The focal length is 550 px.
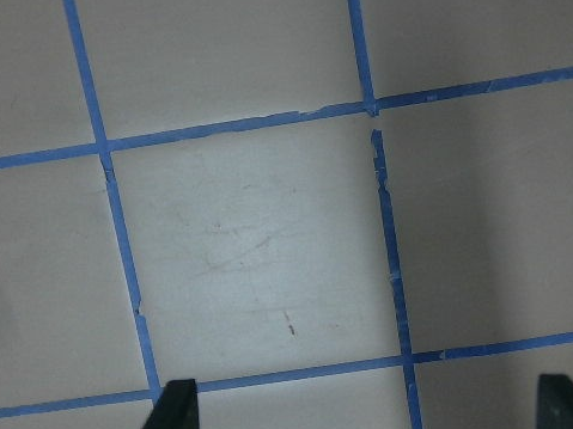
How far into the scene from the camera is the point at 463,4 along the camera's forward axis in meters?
0.45

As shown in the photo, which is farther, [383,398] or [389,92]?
[383,398]

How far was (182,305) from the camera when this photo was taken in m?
0.53

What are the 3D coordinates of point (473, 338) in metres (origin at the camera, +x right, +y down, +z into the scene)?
(0.173, 0.116, 0.511)

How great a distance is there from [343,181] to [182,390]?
1.198 ft

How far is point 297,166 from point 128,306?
206mm

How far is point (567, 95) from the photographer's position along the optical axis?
1.509ft

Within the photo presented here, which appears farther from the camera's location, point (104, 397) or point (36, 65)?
point (104, 397)

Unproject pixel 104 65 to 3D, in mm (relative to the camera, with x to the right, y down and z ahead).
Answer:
(-157, -130, 486)

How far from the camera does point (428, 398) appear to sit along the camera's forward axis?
527 mm

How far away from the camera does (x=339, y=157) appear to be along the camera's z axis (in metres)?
0.49

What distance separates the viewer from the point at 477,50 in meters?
0.46

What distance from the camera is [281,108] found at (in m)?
0.48

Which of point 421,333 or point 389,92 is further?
point 421,333

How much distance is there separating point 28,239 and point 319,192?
0.890 feet

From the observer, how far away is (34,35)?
0.49 meters

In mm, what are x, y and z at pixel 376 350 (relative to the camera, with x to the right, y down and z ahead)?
(84, 127, 521)

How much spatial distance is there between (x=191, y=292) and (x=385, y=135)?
0.23 meters

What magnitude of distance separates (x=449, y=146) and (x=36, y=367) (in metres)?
0.44

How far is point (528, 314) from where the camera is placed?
50.3cm

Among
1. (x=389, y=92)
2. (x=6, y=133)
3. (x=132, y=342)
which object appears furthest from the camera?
(x=132, y=342)

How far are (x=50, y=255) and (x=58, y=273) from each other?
18 mm

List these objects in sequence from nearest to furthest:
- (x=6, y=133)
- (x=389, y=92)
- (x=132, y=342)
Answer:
(x=389, y=92)
(x=6, y=133)
(x=132, y=342)
